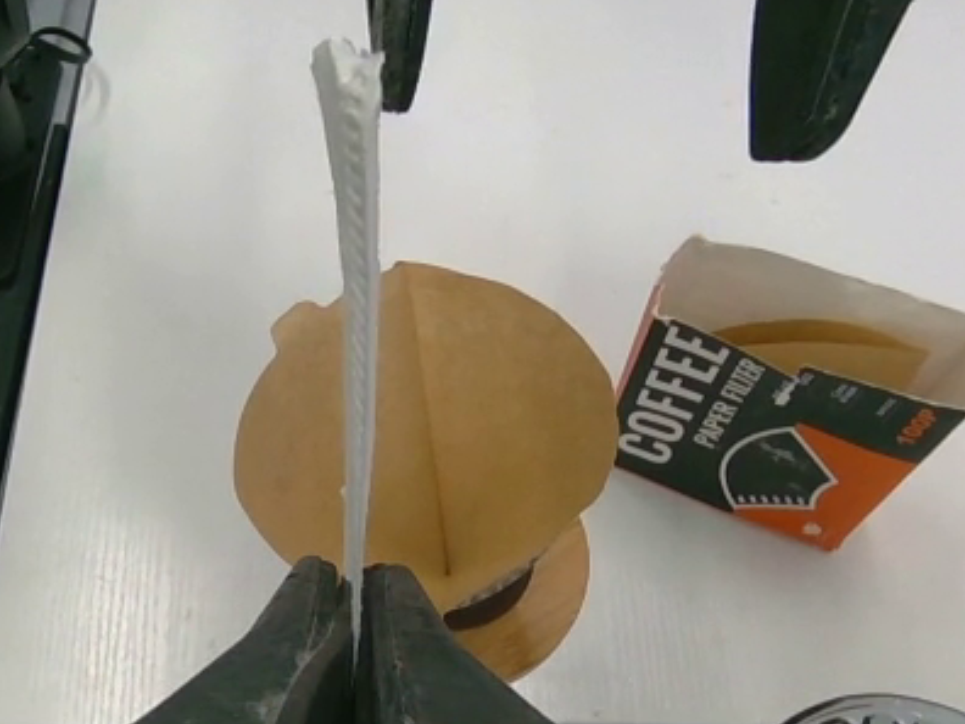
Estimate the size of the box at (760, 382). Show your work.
Physical size ~ 13.4 cm
Opposite edges: (636, 338), (936, 446)
Size in pixels = sqrt((936 - 636)**2 + (446 - 338)**2) = 319 px
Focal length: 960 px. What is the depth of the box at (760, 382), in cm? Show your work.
Depth = focal length * physical size / size in pixels = 960 * 13.4 / 319 = 40.3 cm
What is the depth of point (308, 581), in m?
0.133
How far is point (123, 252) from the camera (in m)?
0.586
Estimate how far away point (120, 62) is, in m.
0.665
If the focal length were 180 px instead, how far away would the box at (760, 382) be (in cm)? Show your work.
Depth = focal length * physical size / size in pixels = 180 * 13.4 / 319 = 7.6 cm
